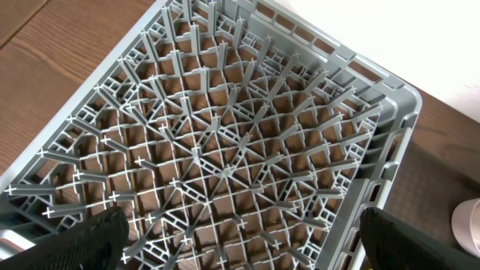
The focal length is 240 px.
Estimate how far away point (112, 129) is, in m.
0.406
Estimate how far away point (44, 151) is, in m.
0.367
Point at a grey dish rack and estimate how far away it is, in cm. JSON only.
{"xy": [230, 130], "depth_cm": 43.5}
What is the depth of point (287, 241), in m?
0.405
